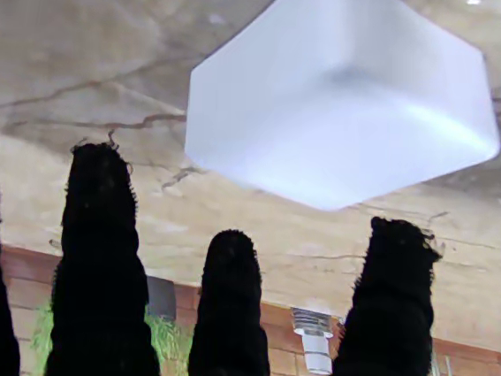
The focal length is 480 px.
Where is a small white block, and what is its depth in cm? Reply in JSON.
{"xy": [340, 98], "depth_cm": 9.9}
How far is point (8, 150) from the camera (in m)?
0.204
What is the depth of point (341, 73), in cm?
9.4
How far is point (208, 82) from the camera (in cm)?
13.1
